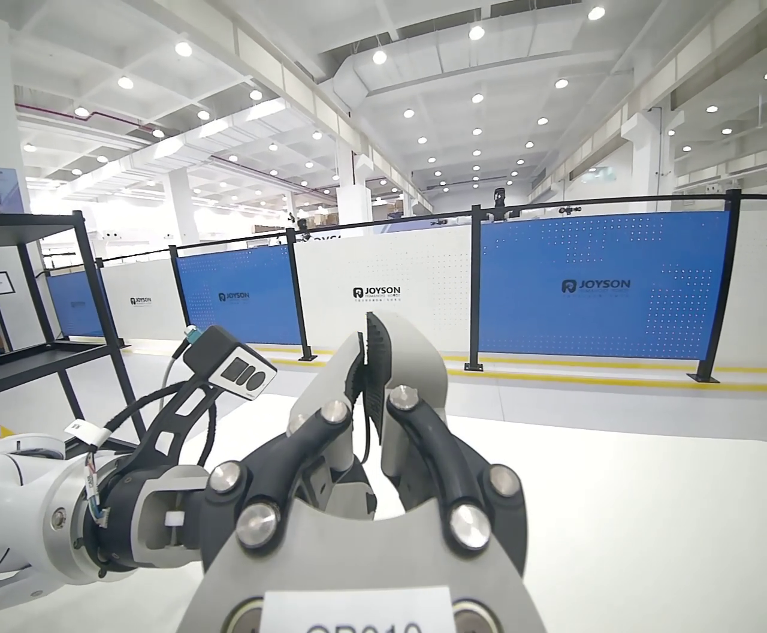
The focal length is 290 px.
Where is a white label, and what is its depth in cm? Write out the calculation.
Pixel: (359, 612)
Edge pixels: (262, 609), (452, 609)
Size in the image = 452 - 262 = 190 px
True size ≈ 3.1 cm
Distance = focal length · true size / size in the image = 290 · 3.1 / 190 = 4.7 cm
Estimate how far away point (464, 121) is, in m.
4.916
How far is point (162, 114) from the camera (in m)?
3.924
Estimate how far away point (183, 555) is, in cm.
15.0
